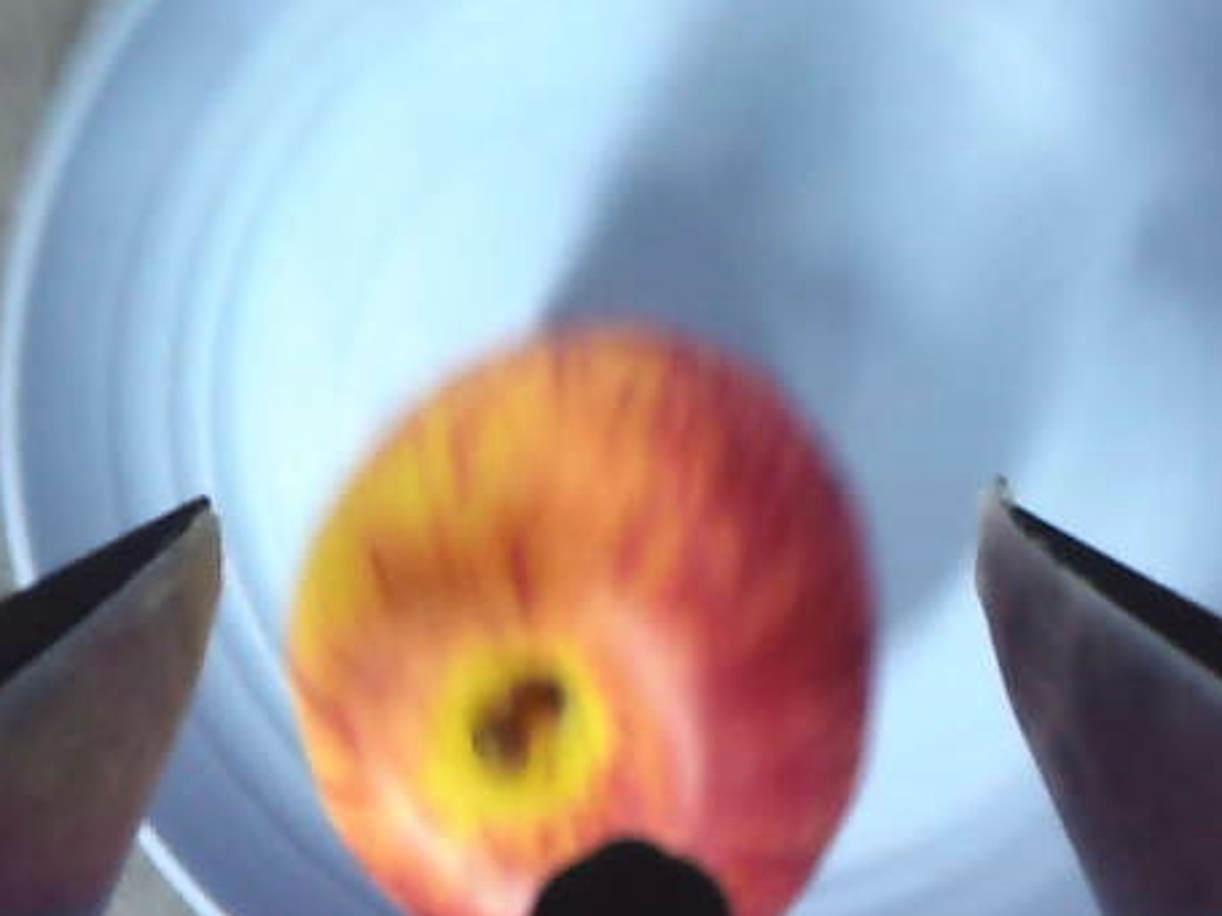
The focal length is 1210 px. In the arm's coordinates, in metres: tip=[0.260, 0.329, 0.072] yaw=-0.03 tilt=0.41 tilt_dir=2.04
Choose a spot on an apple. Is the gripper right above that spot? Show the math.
Apple: at (592, 624)
Going straight down, the gripper lands at: (611, 531)
Offset right in the image ~ -0.001 m
Offset up in the image ~ -0.009 m
Image right, in the arm's axes = (cos(yaw), sin(yaw)) = (cos(-0.03), sin(-0.03)) = (1.000, -0.030)
Image up, in the arm's axes = (-sin(yaw), cos(yaw)) = (0.030, 1.000)
Move = offset right * image right + offset up * image up = -0.001 * (1.000, -0.030) + (-0.009) * (0.030, 1.000) = (-0.001, -0.009) m
New position = tip + move = (0.260, 0.329) + (-0.001, -0.009) = (0.259, 0.320) m
Length of the move = sqrt((-0.001)**2 + (-0.009)**2) = 0.009 m
Lined up (within 0.02 m)? 0.009 < 0.02, so yes
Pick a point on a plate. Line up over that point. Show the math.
Plate: at (807, 63)
Going straight down, the gripper lands at: (611, 531)
Offset right in the image ~ 0.018 m
Offset up in the image ~ 0.061 m
Image right, in the arm's axes = (cos(yaw), sin(yaw)) = (cos(-0.03), sin(-0.03)) = (1.000, -0.030)
Image up, in the arm's axes = (-sin(yaw), cos(yaw)) = (0.030, 1.000)
Move = offset right * image right + offset up * image up = 0.018 * (1.000, -0.030) + 0.061 * (0.030, 1.000) = (0.020, 0.060) m
New position = tip + move = (0.260, 0.329) + (0.020, 0.060) = (0.280, 0.389) m
Length of the move = sqrt(0.020**2 + 0.060**2) = 0.063 m
Lined up before the move (within 0.02 m)? 0.063 >= 0.02, so no
